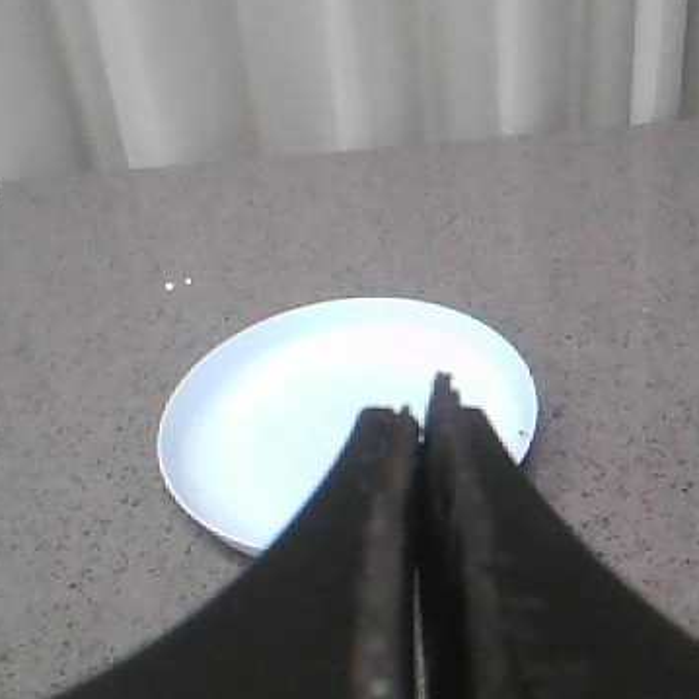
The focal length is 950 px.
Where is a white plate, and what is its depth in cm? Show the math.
Pixel: (257, 419)
Edge pixels: (162, 469), (512, 349)
Span in the image = √((512 − 162)² + (469 − 349)²) = 370 px
True span ≈ 18.2 cm
Distance = focal length × true span ÷ span in the image = 950 × 18.2 ÷ 370 = 46.7 cm
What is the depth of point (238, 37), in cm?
72.9
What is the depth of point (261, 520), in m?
0.432
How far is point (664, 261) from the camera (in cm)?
59.1
